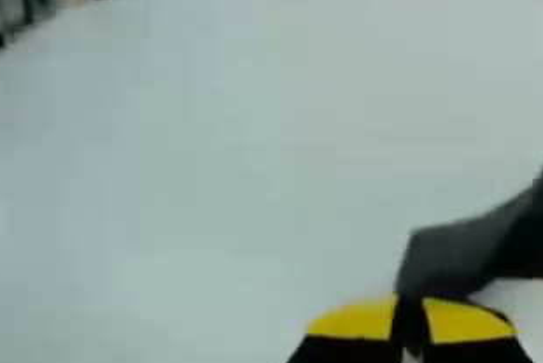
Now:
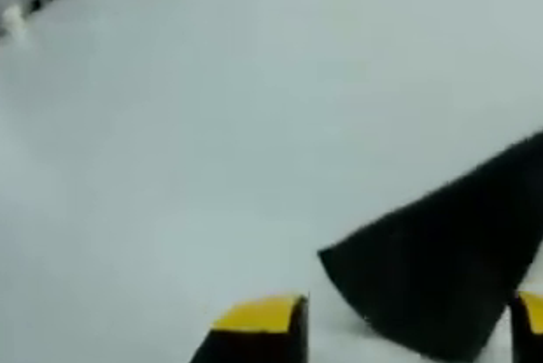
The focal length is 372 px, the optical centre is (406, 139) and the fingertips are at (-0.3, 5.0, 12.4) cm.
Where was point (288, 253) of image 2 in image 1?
[263, 297]
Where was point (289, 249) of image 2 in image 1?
[264, 294]
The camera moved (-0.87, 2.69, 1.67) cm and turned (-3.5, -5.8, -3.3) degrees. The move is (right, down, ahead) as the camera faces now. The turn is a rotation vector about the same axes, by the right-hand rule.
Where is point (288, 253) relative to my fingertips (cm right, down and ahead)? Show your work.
Same point in image 1: (263, 297)
Lens distortion: too large to triangulate
Estimated depth ≈ 15.9 cm
Right of the camera ≈ -5.4 cm
Down from the camera ≈ 5.2 cm
Offset = (right, down, depth) - fingertips = (-5.4, 5.2, 15.9) - (-0.3, 5.0, 12.4) = (-5.1, 0.2, 3.5) cm
Between the fingers? no
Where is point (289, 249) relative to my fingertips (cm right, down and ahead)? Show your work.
Same point in image 1: (264, 294)
Lens distortion: too large to triangulate
Estimated depth ≈ 16.0 cm
Right of the camera ≈ -5.3 cm
Down from the camera ≈ 5.1 cm
Offset = (right, down, depth) - fingertips = (-5.3, 5.1, 16.0) - (-0.3, 5.0, 12.4) = (-5.0, 0.1, 3.6) cm
Between the fingers? no
